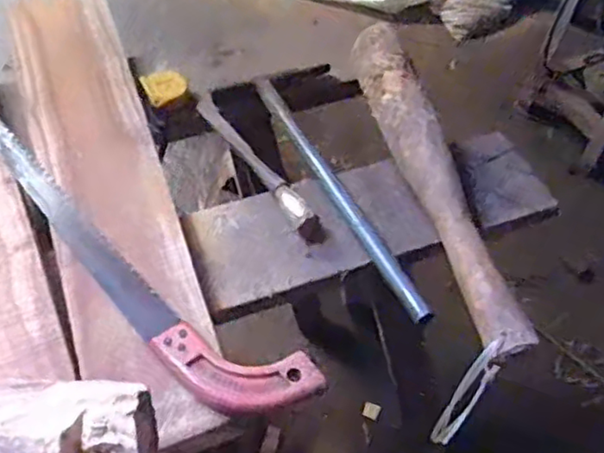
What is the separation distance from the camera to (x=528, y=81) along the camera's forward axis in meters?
1.483

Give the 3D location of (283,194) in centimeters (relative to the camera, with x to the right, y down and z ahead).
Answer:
(-2.0, -3.5, 71.7)

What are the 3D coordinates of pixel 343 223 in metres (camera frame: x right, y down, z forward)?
(0.044, -0.004, 0.691)

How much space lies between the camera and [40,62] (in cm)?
81.6

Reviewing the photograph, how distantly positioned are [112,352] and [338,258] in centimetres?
24.3

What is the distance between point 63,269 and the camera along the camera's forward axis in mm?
635

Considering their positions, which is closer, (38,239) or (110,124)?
(38,239)

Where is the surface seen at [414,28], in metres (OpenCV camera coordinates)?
(0.293, -0.516, 1.700)

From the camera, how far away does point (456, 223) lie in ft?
2.216

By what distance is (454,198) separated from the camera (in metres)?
0.689

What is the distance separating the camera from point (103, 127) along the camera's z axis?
746 mm

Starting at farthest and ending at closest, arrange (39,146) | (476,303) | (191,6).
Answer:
(191,6), (39,146), (476,303)

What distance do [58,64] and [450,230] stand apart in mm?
523

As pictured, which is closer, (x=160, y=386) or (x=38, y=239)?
(x=160, y=386)

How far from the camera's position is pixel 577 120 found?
138.6 cm

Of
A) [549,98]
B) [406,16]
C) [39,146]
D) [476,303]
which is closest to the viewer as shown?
[476,303]

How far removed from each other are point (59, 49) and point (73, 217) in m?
0.279

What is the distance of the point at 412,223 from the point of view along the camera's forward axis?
28.01 inches

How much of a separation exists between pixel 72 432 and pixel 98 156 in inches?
20.06

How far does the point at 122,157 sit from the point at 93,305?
0.184 m

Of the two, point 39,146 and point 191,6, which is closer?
point 39,146

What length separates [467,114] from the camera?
1583 mm
